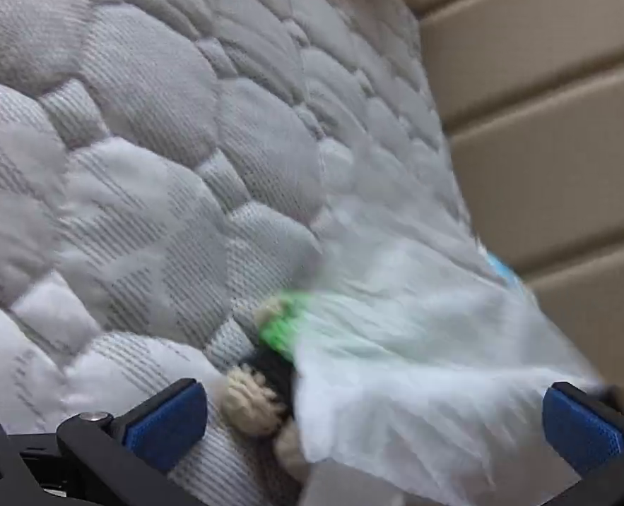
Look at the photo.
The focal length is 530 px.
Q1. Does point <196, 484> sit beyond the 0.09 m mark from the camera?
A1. yes

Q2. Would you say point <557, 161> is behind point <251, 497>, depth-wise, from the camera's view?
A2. yes

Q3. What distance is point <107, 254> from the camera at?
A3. 0.151 m

